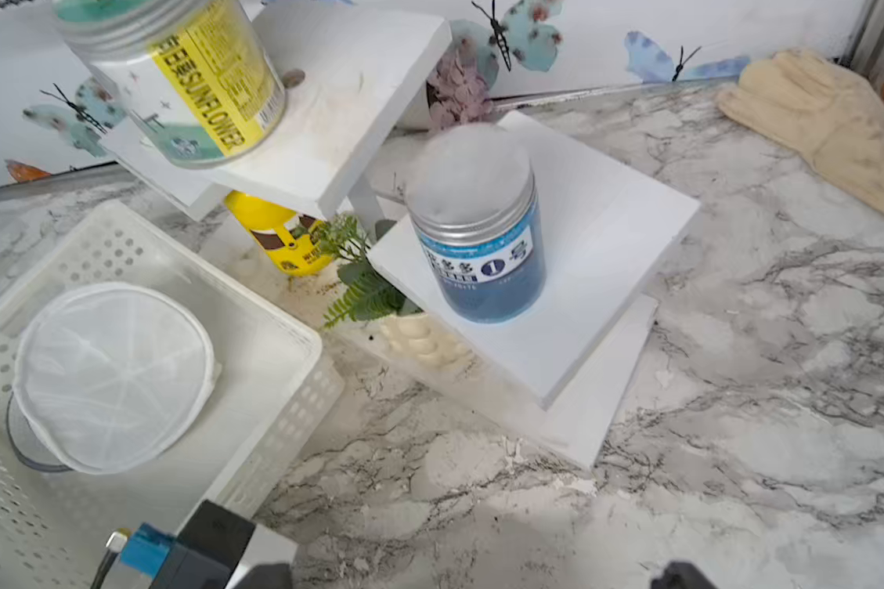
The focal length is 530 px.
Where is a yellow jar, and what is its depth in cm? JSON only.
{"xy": [283, 232], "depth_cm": 47.8}
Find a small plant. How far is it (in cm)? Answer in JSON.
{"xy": [371, 300], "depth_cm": 37.1}
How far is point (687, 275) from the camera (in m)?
0.467
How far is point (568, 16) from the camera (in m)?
0.558
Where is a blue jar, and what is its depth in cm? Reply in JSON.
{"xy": [470, 196], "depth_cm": 24.1}
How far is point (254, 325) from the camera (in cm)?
52.7
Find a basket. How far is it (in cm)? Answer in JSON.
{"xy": [48, 519], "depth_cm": 46.1}
